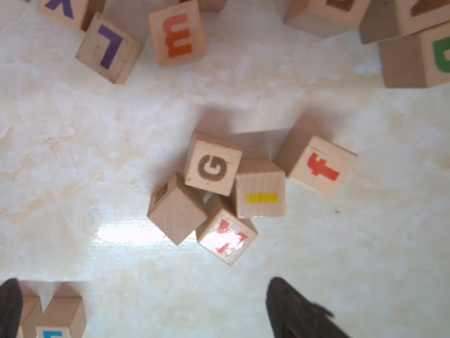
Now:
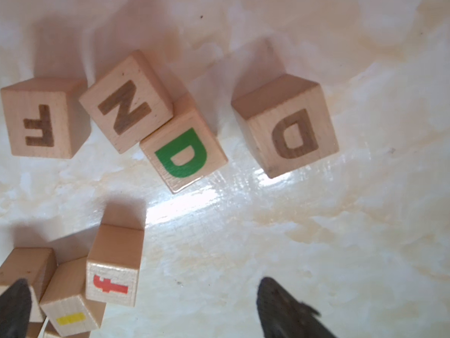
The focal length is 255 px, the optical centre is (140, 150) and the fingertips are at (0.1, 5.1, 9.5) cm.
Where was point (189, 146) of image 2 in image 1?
out of view
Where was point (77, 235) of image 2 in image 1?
[263, 134]
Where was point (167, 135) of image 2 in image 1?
out of view
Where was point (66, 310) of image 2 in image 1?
[262, 187]
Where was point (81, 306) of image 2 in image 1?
[280, 186]
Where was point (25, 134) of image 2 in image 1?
out of view
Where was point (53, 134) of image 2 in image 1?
[354, 1]
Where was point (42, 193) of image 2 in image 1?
[252, 81]
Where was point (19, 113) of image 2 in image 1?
out of view
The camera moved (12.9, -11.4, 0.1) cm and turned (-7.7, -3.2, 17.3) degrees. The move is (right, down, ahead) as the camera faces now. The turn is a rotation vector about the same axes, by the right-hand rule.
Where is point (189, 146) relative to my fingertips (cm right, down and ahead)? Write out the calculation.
Match in image 1: out of view, so can't triangulate
Depth by eye ≈ 11.0 cm
Right of the camera = (x − centre x) × depth ÷ focal length = (189 − 140) × 11.0 ÷ 255 = 2.1 cm
Down from the camera = (y − centre y) × depth ÷ focal length = (146 − 150) × 11.0 ÷ 255 = -0.2 cm
Offset = (right, down, depth) − fingertips = (2.1, -0.2, 11.0) − (0.1, 5.1, 9.5) = (2.0, -5.3, 1.5) cm
Is that point where the fingertips would close? no
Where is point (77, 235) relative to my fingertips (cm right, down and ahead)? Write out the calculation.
Match in image 1: (263, 134)
Lens distortion: small
Without the rotation = (263, 134) rotated by (7.7, 3.2, -17.3) degrees = (268, 58)
Shift in x = 268 − 77 = 191 px
Pixels from centre = 268 − 140 = 128 px
Depth = (focal length × move right − pixels from centre × move ahead) ÷ shift = (255 × 12.9 − 128 × 0.1) ÷ 191 = (3289.5 − 12.8) ÷ 191 = 3276.7 ÷ 191 = 17.2 cm
Right of the camera ≈ -4.3 cm
Down from the camera ≈ 5.3 cm
Offset = (right, down, depth) − fingertips = (-4.3, 5.3, 17.2) − (0.1, 5.1, 9.5) = (-4.4, 0.2, 7.7) cm
Is that point where the fingertips would close? no
